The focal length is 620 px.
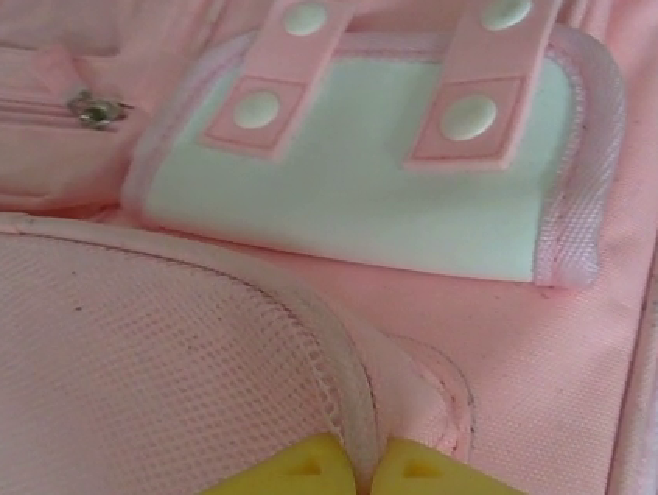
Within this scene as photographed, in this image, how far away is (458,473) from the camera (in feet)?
0.253

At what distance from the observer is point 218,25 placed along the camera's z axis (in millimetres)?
232

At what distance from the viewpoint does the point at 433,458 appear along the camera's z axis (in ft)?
0.268

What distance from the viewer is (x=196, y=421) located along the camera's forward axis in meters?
0.106

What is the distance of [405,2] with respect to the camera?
222 mm

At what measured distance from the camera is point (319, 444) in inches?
3.47

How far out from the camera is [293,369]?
9.7 centimetres

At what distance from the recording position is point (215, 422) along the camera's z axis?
4.10 inches

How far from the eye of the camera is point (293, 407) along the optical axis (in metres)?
0.097

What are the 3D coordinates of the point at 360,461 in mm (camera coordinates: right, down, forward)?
(4, 29, 82)
